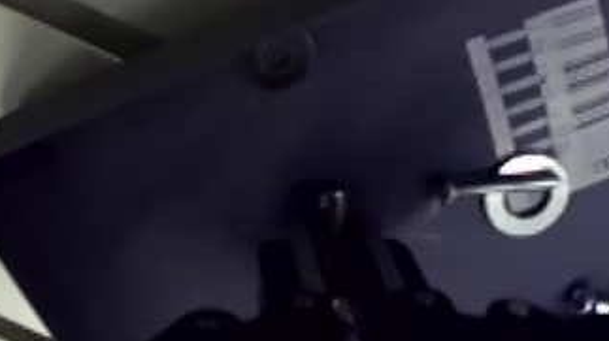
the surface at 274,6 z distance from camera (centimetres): 15.5
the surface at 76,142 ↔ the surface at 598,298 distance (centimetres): 15.3
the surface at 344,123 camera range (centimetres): 17.3
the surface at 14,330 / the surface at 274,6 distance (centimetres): 13.1
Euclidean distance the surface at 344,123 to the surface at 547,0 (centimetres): 5.8
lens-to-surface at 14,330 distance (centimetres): 20.8
